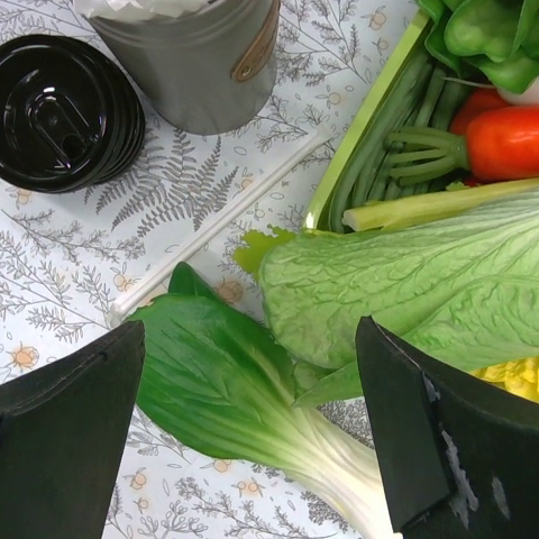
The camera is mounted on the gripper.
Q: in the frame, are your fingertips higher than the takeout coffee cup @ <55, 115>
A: No.
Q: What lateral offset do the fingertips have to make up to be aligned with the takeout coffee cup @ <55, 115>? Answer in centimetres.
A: 12.1 centimeters left.
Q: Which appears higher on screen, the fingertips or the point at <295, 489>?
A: The fingertips.
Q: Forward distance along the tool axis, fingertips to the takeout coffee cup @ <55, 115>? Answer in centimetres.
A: 16.6 centimeters.
